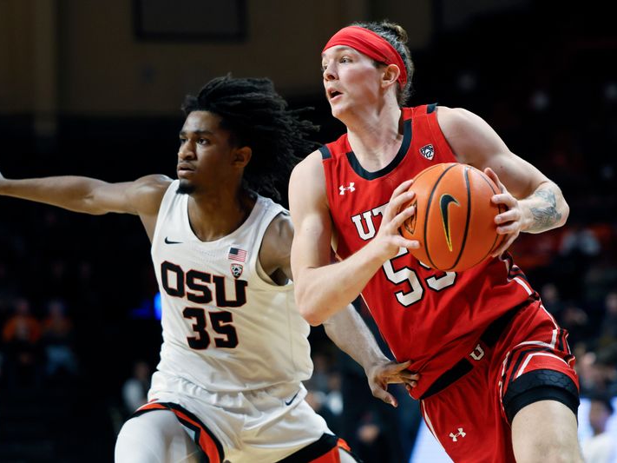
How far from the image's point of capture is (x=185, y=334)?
4374 millimetres

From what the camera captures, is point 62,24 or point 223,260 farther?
point 62,24

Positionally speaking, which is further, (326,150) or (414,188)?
(326,150)

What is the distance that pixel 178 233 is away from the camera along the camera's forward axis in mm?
4436

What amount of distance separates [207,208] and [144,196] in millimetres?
308

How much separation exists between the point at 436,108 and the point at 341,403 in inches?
275

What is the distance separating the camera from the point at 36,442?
13053 millimetres

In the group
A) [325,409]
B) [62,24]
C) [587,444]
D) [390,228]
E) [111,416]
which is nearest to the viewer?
[390,228]

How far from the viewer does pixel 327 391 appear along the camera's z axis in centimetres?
1217

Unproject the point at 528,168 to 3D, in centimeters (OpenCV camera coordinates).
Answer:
(80, -23, 359)

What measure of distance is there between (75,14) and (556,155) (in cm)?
891

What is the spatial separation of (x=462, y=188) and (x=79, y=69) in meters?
15.3

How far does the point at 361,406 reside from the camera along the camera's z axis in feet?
33.8

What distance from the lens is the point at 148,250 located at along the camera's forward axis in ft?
54.1

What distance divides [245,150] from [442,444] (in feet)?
5.57

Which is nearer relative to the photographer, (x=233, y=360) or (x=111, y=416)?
(x=233, y=360)

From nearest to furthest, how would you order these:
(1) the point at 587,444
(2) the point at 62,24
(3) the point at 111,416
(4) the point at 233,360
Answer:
(4) the point at 233,360 < (1) the point at 587,444 < (3) the point at 111,416 < (2) the point at 62,24

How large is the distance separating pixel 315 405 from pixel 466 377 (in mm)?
6709

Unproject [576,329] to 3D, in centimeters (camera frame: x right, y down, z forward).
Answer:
(333, 122, 1225)

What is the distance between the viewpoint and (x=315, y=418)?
4415mm

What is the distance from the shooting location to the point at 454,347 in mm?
3570

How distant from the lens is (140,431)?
157 inches

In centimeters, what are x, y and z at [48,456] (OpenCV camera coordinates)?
(-336, 290, 1266)
